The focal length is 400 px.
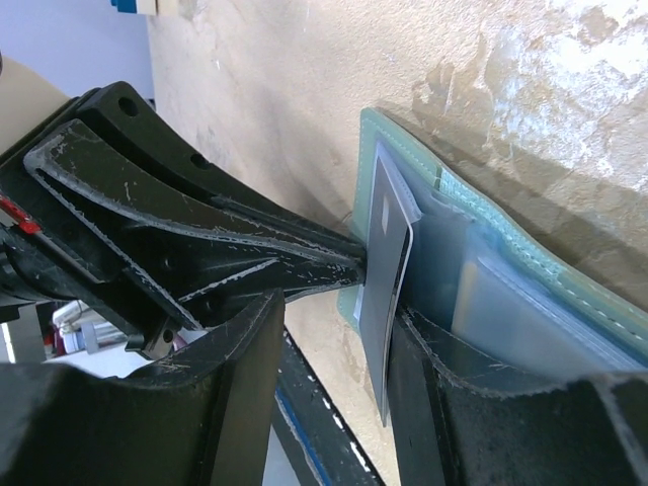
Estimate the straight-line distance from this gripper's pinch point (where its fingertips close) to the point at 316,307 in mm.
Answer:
87

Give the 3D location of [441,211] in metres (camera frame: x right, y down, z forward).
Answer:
(0.034, -0.012, 0.123)

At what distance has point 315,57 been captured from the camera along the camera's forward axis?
181 mm

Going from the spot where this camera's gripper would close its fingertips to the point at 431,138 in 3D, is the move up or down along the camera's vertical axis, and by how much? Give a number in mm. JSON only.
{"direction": "up", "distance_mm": 55}

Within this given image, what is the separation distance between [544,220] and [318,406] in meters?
0.198

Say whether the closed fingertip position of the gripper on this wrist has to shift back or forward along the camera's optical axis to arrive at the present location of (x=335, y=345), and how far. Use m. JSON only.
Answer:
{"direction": "forward", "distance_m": 0.073}

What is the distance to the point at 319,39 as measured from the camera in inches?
6.92

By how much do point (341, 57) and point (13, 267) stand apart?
0.164m

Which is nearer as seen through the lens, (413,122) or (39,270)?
(413,122)

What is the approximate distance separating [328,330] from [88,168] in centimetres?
14.5

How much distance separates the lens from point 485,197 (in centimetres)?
11.3

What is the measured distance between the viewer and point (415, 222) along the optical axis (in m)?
0.127

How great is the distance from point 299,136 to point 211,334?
0.139m

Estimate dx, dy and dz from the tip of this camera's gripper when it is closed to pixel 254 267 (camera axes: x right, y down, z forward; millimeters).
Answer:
(-30, -10, 14)

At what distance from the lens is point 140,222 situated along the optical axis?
13.8cm

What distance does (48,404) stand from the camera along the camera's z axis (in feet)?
0.112

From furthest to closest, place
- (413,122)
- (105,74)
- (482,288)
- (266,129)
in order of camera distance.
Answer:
(105,74) → (266,129) → (413,122) → (482,288)

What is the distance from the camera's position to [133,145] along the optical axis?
5.69 inches

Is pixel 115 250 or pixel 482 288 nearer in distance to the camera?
pixel 482 288

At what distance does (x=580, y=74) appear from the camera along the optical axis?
8.9 centimetres

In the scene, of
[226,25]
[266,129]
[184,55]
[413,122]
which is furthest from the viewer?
[184,55]

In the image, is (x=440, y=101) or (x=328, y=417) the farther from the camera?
(x=328, y=417)

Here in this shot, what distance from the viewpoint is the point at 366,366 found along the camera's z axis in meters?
0.199

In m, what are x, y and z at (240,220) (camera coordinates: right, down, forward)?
(-0.035, -0.011, 0.153)

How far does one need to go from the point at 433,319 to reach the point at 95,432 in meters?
0.110

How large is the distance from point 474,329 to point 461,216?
0.035 meters

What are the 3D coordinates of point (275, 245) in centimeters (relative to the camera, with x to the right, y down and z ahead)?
(-2.2, -0.1, 15.4)
